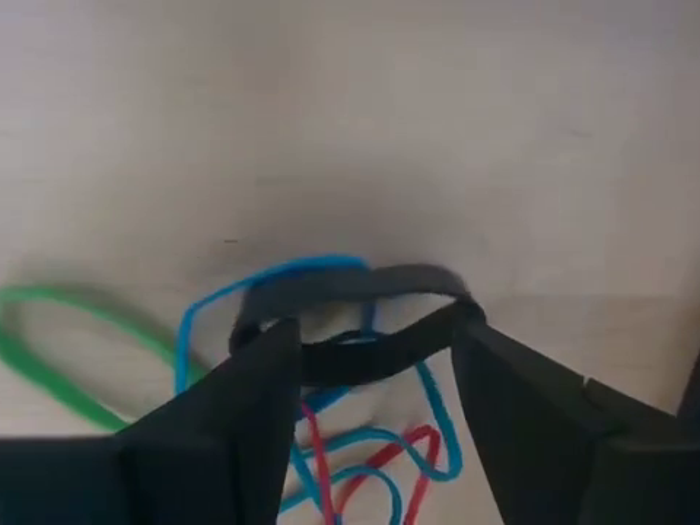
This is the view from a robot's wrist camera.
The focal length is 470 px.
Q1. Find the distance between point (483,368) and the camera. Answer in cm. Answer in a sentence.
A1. Point (483,368) lies at roughly 8.9 cm from the camera.

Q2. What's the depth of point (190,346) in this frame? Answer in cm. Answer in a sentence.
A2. Relative to the camera, point (190,346) sits at a depth of 12.6 cm.

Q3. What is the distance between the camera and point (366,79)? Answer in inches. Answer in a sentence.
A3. The depth of point (366,79) is 4.4 in.

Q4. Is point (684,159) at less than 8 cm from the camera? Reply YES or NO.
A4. NO

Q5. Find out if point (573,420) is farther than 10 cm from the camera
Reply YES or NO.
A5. NO

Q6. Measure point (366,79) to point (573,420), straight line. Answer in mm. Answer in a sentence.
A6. A string stretched from point (366,79) to point (573,420) would measure 84 mm.

